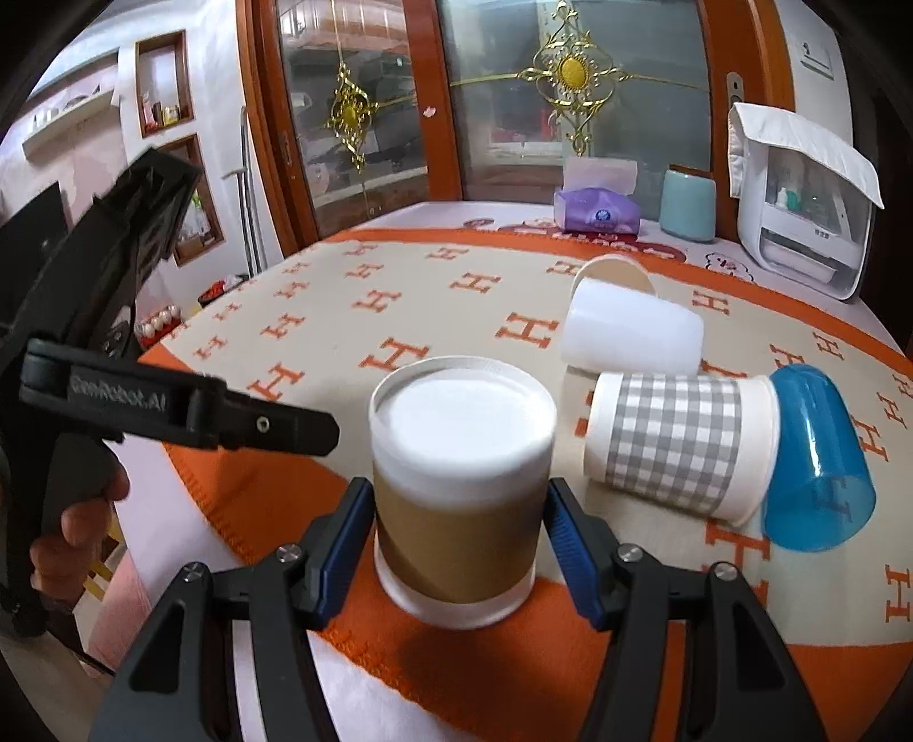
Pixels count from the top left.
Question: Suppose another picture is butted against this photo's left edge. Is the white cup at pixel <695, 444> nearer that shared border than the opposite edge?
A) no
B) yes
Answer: A) no

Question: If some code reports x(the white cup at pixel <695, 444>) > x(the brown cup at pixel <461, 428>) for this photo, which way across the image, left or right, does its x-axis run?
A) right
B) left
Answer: A) right

